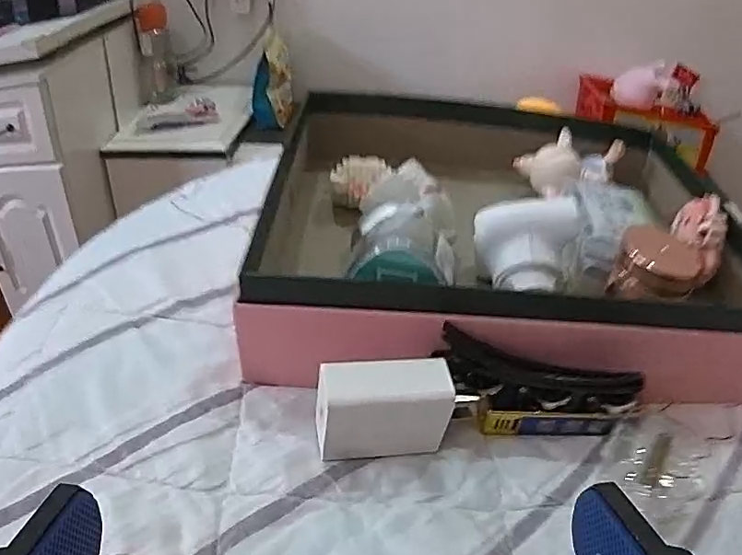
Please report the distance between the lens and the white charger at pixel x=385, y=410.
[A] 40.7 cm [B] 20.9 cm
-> B
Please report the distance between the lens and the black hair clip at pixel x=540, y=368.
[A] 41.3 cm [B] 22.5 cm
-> B
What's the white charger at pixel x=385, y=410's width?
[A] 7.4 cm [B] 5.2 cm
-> B
